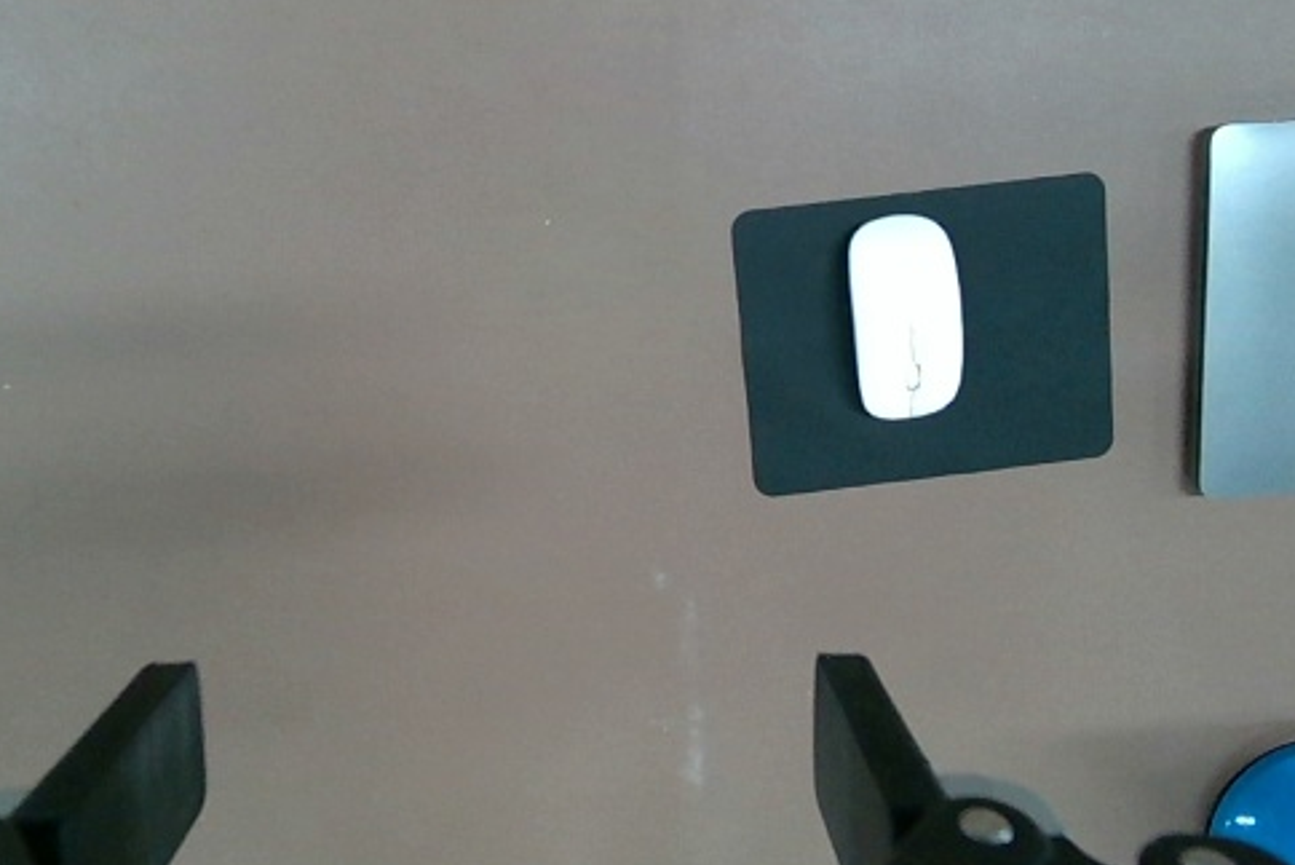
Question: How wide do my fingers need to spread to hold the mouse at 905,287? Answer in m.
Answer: Somewhere near 0.057 metres.

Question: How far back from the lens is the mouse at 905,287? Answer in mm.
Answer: Roughly 556 millimetres.

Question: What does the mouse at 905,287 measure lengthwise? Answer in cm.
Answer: 11.2 centimetres.

